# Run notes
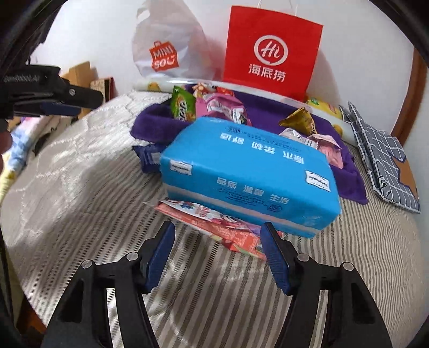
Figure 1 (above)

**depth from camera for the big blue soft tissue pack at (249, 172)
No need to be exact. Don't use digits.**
one hundred eighteen millimetres

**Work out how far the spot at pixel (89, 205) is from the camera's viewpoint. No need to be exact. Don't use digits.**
one hundred forty-two millimetres

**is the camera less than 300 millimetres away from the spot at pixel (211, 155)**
yes

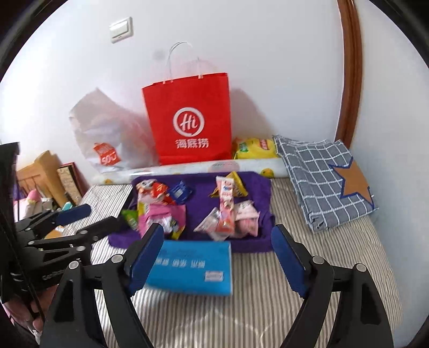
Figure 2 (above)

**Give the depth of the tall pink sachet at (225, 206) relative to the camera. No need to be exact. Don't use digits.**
three hundred ten millimetres

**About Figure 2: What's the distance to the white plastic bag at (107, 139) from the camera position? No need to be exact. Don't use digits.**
three hundred eighty-eight millimetres

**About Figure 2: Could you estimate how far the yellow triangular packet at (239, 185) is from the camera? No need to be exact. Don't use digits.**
four hundred two millimetres

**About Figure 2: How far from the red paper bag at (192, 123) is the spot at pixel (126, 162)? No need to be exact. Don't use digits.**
two hundred thirty-seven millimetres

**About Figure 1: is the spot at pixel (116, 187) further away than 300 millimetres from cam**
no

